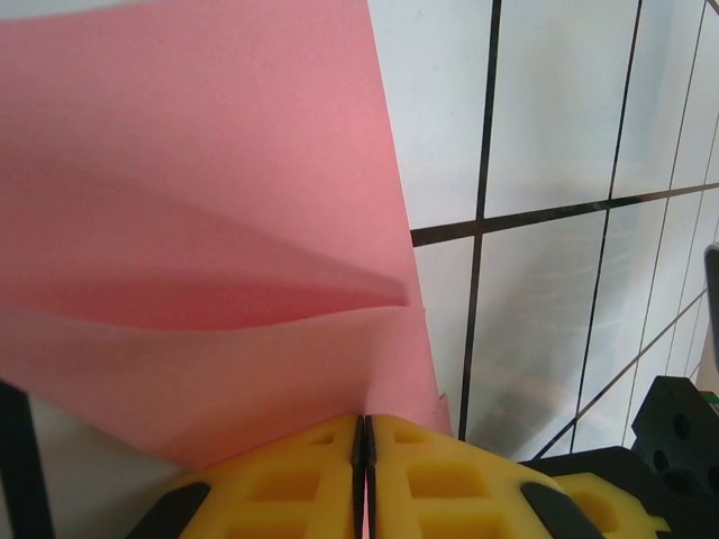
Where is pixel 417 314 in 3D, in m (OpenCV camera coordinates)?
(0.014, 0.010, 0.102)

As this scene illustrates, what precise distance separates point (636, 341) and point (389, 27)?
259 mm

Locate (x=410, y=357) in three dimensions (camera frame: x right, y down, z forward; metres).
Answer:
(0.012, 0.020, 0.102)

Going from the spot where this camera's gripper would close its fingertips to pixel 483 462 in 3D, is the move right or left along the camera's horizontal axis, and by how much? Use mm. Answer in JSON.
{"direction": "right", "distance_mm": 19}

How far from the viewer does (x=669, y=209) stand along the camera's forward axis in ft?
0.84

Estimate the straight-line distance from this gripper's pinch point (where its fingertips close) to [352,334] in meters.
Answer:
0.02

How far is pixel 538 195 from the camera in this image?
0.14 metres

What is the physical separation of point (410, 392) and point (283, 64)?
75 mm

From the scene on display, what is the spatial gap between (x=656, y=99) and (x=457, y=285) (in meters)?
0.16

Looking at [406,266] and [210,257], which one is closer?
[210,257]

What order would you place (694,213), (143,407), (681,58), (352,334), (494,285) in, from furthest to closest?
1. (694,213)
2. (681,58)
3. (494,285)
4. (352,334)
5. (143,407)

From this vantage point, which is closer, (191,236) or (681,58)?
(191,236)

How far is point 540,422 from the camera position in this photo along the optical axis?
175 millimetres

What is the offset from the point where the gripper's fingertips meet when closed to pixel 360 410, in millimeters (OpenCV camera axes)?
(-1, -5, 0)

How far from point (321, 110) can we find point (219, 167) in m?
0.02

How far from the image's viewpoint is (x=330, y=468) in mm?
69

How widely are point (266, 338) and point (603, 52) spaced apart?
5.96 inches

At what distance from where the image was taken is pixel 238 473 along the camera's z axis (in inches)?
2.66

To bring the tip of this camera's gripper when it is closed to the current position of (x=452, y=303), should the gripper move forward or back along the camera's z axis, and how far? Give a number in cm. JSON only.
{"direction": "forward", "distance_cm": 2.0}

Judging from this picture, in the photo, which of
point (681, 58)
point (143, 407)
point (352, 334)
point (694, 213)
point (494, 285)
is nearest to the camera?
point (143, 407)

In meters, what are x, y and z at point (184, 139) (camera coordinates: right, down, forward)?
(-0.023, -0.018, 0.059)

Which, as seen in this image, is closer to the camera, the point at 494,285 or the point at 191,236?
the point at 191,236

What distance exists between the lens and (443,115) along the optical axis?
0.316ft

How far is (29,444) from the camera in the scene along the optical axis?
0.05m

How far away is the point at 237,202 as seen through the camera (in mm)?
66

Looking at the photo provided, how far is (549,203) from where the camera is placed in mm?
143

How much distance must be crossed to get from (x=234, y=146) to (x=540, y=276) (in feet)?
0.39
